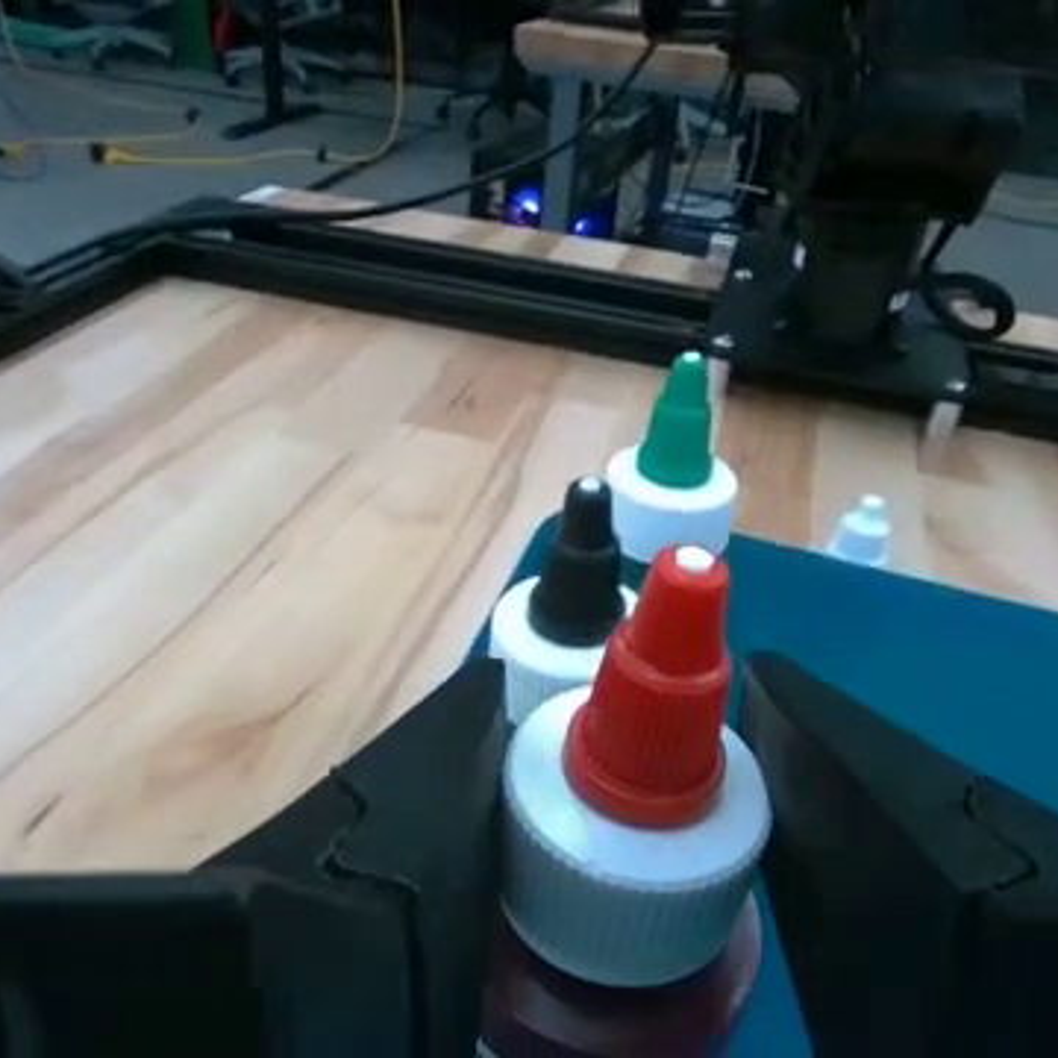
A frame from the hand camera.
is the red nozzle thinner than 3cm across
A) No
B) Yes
B
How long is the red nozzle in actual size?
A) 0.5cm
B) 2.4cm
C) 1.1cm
B
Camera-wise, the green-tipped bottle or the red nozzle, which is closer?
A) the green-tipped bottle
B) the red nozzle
B
